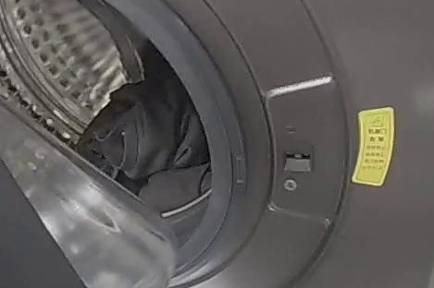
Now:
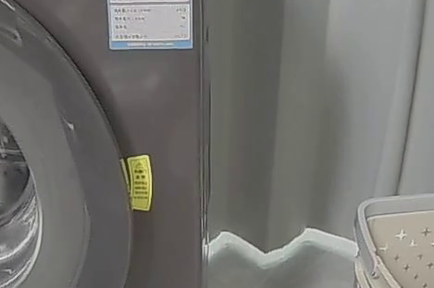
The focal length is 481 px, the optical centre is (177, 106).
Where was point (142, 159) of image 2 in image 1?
[384, 112]
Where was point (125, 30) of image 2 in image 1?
out of view
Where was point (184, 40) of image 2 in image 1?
out of view
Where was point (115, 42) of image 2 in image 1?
out of view
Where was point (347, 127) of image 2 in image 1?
out of view
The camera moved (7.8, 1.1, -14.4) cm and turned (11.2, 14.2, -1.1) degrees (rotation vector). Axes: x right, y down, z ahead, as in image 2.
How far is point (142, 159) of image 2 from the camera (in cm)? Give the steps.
In image 1: (384, 112)
Lens distortion: too large to triangulate
Depth ~ 41.7 cm
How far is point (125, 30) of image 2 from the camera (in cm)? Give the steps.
In image 1: out of view, so can't triangulate
Depth ~ 37.9 cm
